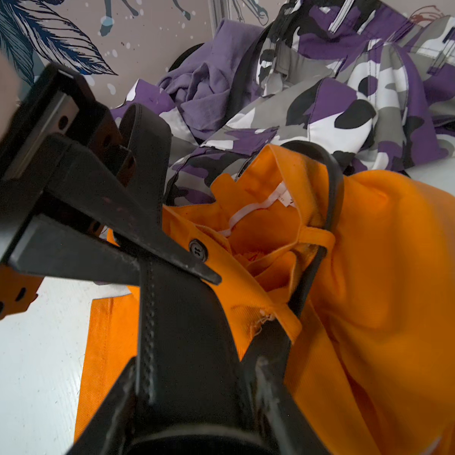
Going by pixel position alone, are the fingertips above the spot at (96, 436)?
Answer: Yes.
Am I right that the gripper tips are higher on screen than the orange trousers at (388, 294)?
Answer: No.
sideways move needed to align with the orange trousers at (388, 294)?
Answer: Right by 4.6 inches.
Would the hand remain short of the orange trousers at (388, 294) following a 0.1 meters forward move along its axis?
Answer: No.
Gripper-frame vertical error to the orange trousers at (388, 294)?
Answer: Down by 0.8 inches.
